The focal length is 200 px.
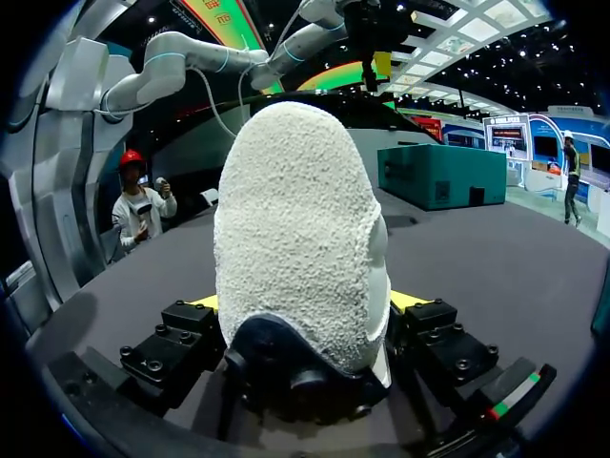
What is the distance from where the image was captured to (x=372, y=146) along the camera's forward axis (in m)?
2.399

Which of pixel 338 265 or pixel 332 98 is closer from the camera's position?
pixel 338 265

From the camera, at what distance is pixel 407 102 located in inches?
205.33

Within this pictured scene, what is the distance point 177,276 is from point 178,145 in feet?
10.051

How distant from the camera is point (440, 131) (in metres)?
5.213

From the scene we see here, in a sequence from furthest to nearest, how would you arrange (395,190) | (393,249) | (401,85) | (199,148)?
(401,85), (199,148), (395,190), (393,249)

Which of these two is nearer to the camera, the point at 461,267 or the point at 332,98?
the point at 461,267

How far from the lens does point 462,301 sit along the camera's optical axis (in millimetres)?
123

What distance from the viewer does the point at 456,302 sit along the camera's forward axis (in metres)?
0.124

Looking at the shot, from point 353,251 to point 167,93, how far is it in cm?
59.5

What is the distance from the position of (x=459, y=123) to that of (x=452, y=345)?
26.976ft

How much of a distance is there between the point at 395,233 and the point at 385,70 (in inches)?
10.03

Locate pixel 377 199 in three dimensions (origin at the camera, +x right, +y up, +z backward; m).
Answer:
(0.190, 0.054, -0.518)

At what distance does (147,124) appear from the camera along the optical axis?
234.1 centimetres

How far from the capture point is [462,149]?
12.91 inches

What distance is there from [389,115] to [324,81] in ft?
10.454

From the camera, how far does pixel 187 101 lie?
2.594 meters

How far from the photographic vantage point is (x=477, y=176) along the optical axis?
342 millimetres

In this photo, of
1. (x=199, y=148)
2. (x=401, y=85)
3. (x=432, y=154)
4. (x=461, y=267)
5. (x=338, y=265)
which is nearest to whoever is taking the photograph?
(x=338, y=265)

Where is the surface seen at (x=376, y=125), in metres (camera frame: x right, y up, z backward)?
(0.922, 1.247, -2.350)

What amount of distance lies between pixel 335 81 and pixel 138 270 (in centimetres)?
574.5

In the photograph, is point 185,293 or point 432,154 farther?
point 432,154

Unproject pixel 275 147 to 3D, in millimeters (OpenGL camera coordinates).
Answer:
(-9, 20, -53)
